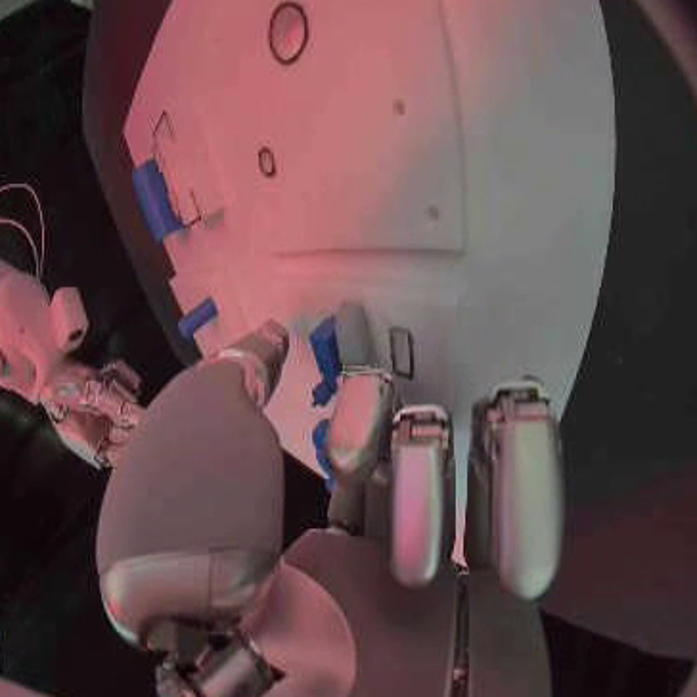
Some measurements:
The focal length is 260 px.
**The spot at x=280, y=259 and the spot at x=426, y=313: which of them is farther from the lens?
[a] the spot at x=426, y=313
[b] the spot at x=280, y=259**
[b] the spot at x=280, y=259

**The spot at x=182, y=303 and the spot at x=491, y=297: which of them is farther from the lens?
[a] the spot at x=491, y=297
[b] the spot at x=182, y=303**
[b] the spot at x=182, y=303

**The spot at x=156, y=270 and the spot at x=194, y=293: which of them is farther from the lens?
[a] the spot at x=194, y=293
[b] the spot at x=156, y=270**
[b] the spot at x=156, y=270

**Camera distance of the spot at x=374, y=96?
[a] 3.2 inches
[b] 5.1 inches**
[a] 3.2 inches

**What's the length of the vector from the spot at x=280, y=259 to the spot at x=374, y=96?
[a] 3.7 inches
[b] 7.3 inches**
[a] 3.7 inches

